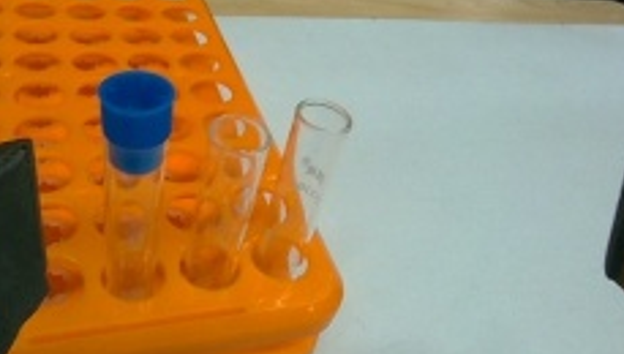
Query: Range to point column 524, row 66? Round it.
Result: Measured from the camera, point column 524, row 66 is 0.45 meters away.
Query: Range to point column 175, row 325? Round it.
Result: Measured from the camera, point column 175, row 325 is 0.16 meters away.
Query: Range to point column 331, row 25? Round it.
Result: Measured from the camera, point column 331, row 25 is 0.43 meters away.
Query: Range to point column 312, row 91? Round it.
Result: Measured from the camera, point column 312, row 91 is 0.35 meters away.
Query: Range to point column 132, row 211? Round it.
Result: Measured from the camera, point column 132, row 211 is 0.14 meters away.
